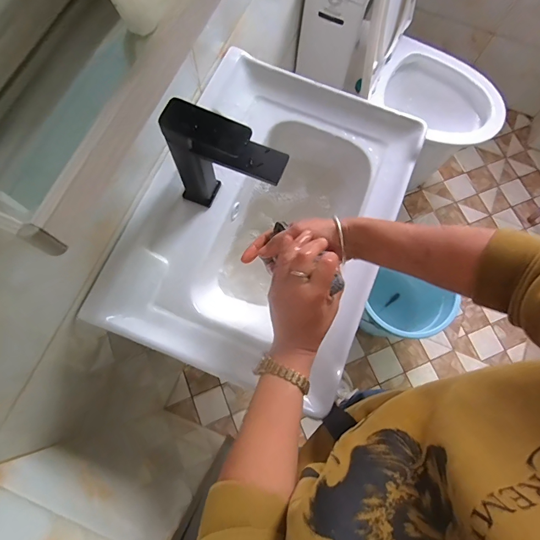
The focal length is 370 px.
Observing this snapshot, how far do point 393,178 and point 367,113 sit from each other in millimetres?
125

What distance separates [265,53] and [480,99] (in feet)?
2.787

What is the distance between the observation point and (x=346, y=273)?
0.544 metres

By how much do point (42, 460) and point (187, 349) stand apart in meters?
0.256

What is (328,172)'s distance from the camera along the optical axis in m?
0.665

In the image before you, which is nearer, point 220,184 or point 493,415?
point 493,415

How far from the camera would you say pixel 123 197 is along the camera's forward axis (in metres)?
0.526

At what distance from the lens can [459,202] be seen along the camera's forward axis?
1.533 metres

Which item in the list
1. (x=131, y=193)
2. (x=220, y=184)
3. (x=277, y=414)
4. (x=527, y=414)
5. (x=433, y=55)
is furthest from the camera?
(x=433, y=55)

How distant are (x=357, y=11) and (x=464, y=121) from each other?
64.5 cm

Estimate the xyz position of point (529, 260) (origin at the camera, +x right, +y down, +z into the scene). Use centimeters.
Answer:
(23.3, -0.8, 33.0)

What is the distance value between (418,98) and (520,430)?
55.54 inches

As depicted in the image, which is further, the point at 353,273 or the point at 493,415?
the point at 353,273

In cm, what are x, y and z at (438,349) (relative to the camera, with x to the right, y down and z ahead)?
(61.9, 29.2, 134.9)

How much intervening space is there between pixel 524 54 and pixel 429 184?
58.0cm

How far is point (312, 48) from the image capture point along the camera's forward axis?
1018mm

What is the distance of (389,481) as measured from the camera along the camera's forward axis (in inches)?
10.20

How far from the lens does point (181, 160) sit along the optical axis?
48.9 cm

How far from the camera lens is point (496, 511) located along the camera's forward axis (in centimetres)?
17.5

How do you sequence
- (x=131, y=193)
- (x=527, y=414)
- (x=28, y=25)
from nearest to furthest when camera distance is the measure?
(x=527, y=414) < (x=28, y=25) < (x=131, y=193)

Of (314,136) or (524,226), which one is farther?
(524,226)

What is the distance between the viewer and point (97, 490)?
0.514m

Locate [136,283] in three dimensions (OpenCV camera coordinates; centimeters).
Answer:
(-19.4, 2.0, 53.4)
